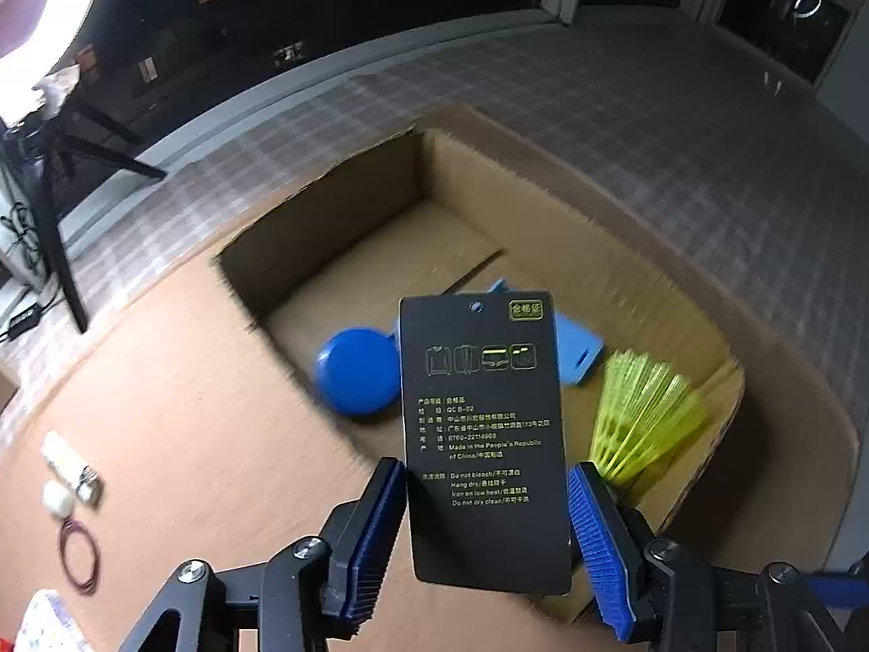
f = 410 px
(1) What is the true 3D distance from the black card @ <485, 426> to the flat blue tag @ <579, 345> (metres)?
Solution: Approximately 0.140 metres.
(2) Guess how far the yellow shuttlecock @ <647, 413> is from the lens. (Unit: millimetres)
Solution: Approximately 201 millimetres.
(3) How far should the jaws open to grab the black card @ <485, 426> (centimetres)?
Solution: Approximately 4.5 centimetres.
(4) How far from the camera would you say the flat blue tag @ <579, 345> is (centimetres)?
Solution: Approximately 24.2 centimetres.
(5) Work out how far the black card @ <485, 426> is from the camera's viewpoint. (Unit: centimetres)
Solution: Approximately 11.6 centimetres.
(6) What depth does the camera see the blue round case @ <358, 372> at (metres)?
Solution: Approximately 0.218 metres.
